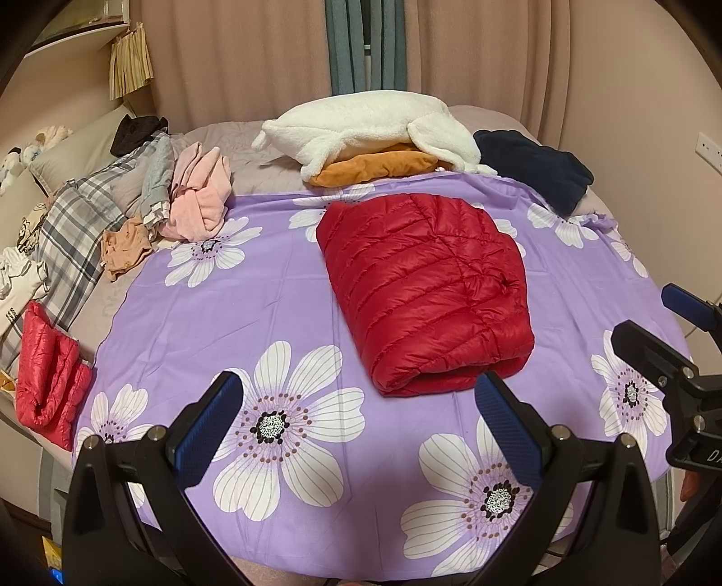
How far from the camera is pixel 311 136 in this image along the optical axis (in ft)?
1.84

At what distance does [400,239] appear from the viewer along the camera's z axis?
341 millimetres

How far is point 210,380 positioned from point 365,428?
0.790ft

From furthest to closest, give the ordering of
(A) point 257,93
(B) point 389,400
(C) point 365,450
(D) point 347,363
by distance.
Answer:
(A) point 257,93, (D) point 347,363, (B) point 389,400, (C) point 365,450

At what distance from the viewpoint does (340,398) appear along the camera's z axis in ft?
1.11

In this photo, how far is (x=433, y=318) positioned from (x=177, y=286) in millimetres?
521

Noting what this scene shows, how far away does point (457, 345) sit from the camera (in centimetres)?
26.5

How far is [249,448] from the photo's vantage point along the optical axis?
0.953 feet

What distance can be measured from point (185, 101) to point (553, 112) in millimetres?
2021

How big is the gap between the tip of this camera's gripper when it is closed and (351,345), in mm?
267

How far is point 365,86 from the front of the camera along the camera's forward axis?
41.39 inches

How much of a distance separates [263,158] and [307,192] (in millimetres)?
269

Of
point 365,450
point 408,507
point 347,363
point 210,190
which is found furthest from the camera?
point 210,190

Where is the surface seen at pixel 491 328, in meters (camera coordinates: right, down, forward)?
(0.138, 0.036, 0.272)

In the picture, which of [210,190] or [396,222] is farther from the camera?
[210,190]

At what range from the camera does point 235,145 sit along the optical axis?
3.157ft

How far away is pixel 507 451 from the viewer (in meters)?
0.07

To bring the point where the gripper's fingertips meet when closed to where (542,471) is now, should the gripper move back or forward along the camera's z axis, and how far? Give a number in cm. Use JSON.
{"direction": "back", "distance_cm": 7.8}

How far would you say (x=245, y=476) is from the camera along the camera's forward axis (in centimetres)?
26.4

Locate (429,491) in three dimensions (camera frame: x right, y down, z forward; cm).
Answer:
(7.7, 22.2, 24.9)

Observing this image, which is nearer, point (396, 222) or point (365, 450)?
point (365, 450)

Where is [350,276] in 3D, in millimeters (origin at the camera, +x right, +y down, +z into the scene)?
(-15, -25, 365)

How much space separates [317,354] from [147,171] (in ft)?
2.24

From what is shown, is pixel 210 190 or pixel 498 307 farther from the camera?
pixel 210 190

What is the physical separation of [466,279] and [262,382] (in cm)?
30.3

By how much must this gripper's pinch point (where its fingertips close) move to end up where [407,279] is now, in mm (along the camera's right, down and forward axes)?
(52, -53, 183)

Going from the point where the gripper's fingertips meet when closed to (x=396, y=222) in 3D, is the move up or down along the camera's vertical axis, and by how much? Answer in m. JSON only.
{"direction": "up", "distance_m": 0.131}
